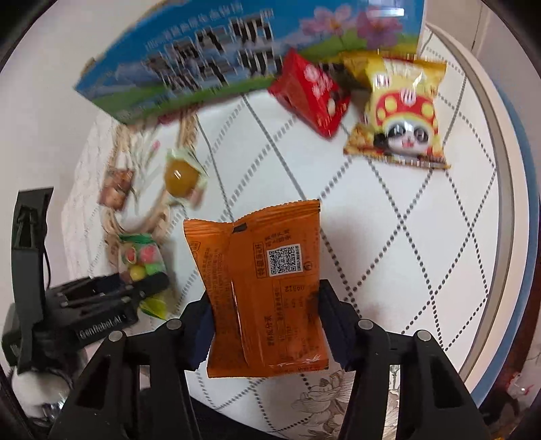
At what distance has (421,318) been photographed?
9.6 cm

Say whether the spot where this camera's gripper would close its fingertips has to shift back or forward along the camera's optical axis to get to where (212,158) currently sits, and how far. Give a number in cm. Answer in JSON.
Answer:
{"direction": "forward", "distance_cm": 4.2}

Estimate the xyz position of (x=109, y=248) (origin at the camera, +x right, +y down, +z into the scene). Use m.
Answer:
(-0.216, 0.029, 0.226)

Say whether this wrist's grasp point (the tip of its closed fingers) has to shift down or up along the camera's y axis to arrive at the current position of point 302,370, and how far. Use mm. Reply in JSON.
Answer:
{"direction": "down", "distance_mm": 37}

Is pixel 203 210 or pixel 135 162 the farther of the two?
pixel 135 162

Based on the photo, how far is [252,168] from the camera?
152 millimetres

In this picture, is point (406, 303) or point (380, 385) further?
point (406, 303)

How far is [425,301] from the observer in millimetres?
97

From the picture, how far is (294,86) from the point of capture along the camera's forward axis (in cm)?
11.8

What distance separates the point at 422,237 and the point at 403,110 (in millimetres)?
78

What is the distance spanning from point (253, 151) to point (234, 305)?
0.113 m

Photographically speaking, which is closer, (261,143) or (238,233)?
(238,233)

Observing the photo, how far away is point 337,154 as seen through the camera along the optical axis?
0.128 m

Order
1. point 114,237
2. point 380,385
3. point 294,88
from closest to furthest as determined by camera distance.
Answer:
1. point 380,385
2. point 294,88
3. point 114,237

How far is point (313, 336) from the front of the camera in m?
0.091

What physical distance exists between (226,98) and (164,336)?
194 millimetres

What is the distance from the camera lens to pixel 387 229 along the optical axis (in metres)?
0.111

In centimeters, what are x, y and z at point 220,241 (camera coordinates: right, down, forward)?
(-2.2, 0.7, 9.7)

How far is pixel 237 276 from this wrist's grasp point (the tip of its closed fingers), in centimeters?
4.2

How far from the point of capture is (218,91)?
15.5 cm

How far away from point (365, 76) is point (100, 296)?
23.6 centimetres

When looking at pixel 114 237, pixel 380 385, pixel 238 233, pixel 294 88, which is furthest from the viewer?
pixel 114 237

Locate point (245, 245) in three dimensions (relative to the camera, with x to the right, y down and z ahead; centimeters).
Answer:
(-0.9, 0.8, 9.3)

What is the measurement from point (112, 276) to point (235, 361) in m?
0.169

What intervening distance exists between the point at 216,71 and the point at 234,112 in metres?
0.045

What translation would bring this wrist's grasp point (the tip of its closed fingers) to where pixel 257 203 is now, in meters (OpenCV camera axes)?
(-0.007, -0.053, 0.017)

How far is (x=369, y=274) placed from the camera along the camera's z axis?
0.112 meters
